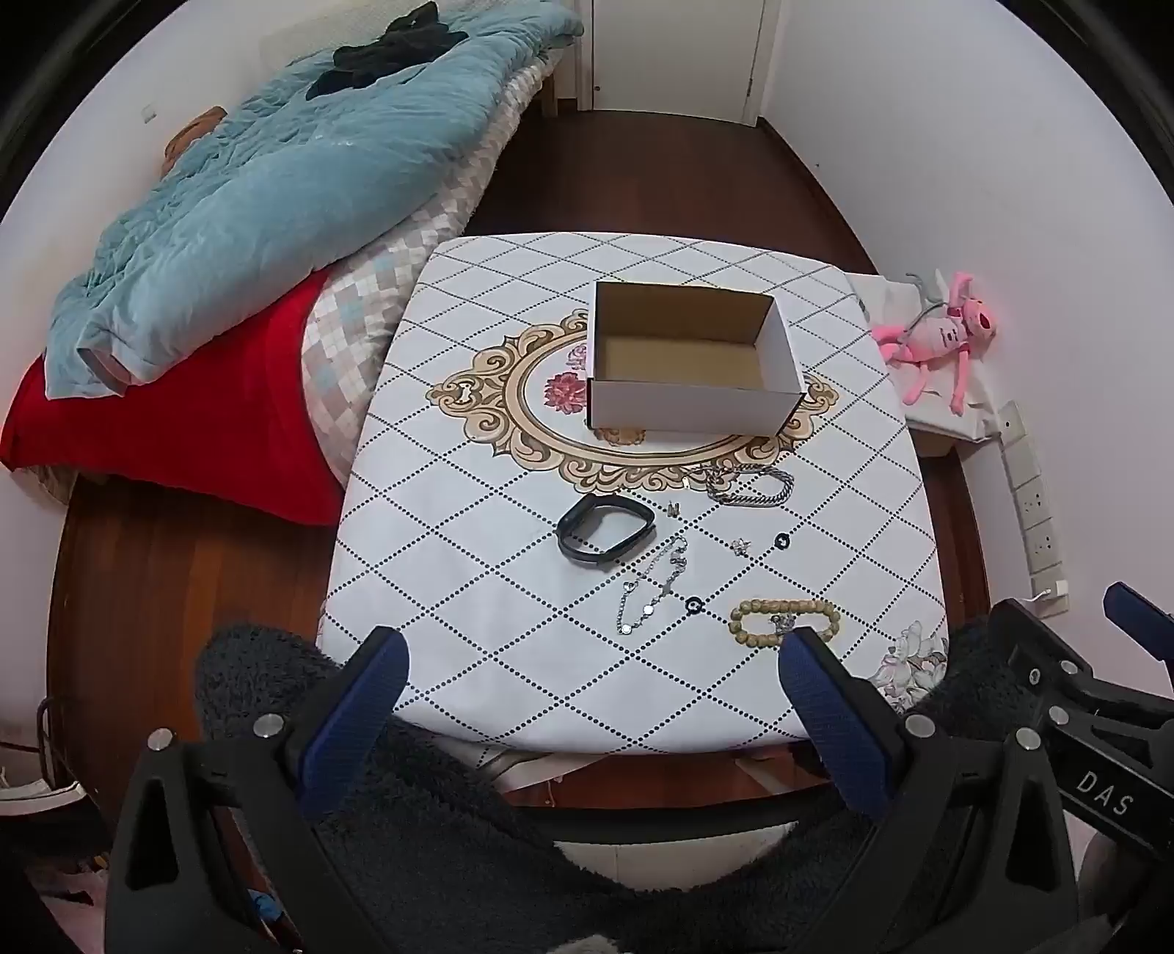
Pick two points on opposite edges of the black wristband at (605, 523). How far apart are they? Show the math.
Physical size ≈ 6.9 cm
Endpoints: (567, 557), (633, 500)
Size in pixels = √((633 - 567)² + (557 - 500)²) = 87 px
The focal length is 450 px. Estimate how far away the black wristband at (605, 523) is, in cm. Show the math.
Distance from the camera = focal length × physical size / size in pixels = 450 × 6.9 / 87 = 35.7 cm
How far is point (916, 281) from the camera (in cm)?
81.6
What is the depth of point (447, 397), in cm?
40.6
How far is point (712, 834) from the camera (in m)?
0.28
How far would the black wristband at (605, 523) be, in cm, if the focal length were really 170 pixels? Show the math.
Distance from the camera = focal length × physical size / size in pixels = 170 × 6.9 / 87 = 13.5 cm
